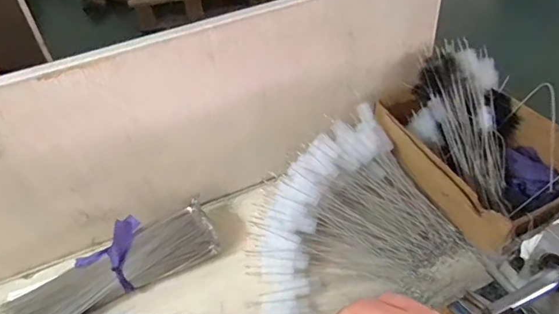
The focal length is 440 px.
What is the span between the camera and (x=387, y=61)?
66.2 cm

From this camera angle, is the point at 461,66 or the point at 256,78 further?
the point at 461,66

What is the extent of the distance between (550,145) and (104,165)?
61.2 cm

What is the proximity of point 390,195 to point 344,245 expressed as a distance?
0.101 meters

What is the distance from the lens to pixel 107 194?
59.5 centimetres

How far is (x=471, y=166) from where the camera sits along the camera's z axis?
611mm

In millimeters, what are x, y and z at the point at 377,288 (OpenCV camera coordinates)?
(128, 170, 556)

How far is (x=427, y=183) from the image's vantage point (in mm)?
613

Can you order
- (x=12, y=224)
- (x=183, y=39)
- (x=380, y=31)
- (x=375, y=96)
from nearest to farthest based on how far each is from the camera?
(x=183, y=39) < (x=12, y=224) < (x=380, y=31) < (x=375, y=96)

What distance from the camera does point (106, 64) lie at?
0.493m

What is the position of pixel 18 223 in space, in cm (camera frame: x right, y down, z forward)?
(-32.9, 8.5, 56.4)

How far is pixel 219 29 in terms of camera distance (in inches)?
20.48

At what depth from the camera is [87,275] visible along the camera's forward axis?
543 millimetres

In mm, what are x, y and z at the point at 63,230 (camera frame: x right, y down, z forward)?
(-287, 98, 593)

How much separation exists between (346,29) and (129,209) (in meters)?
0.389

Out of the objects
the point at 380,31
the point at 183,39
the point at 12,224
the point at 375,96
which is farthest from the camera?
the point at 375,96

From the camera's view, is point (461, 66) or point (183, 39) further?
point (461, 66)

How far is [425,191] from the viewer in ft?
2.058

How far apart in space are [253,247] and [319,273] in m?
0.093

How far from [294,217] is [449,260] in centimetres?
21.5

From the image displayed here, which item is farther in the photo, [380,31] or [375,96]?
[375,96]

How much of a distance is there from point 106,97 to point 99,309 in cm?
26.2

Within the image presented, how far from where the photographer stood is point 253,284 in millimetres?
552
